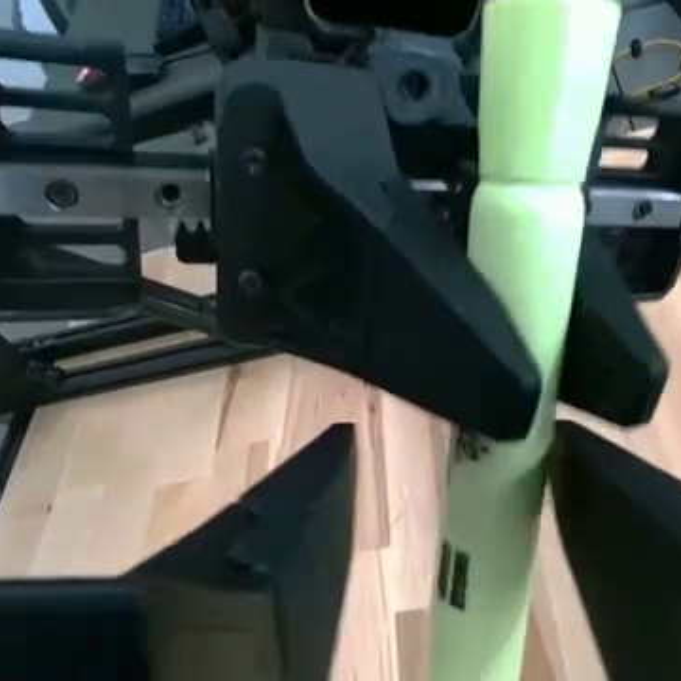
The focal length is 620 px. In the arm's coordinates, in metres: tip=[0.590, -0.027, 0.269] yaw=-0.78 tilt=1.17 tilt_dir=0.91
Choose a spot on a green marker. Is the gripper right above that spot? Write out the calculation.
Green marker: pixel (536, 265)
Going straight down, the gripper lands at: (458, 446)
Offset right in the image ≈ 0.018 m
Offset up in the image ≈ 0.004 m
Image right, in the arm's axes = (cos(yaw), sin(yaw)) = (cos(-0.78), sin(-0.78)) = (0.711, -0.703)
Image up, in the arm's axes = (-sin(yaw), cos(yaw)) = (0.703, 0.711)
Move = offset right · image right + offset up · image up = 0.018 · (0.711, -0.703) + 0.004 · (0.703, 0.711) = (0.016, -0.010) m
Target = tip + move = (0.590, -0.027) + (0.016, -0.010) = (0.606, -0.037) m
Length of the move = √(0.016² + (-0.010)²) = 0.019 m
Lined up (within 0.02 m)? 0.019 < 0.02, so yes
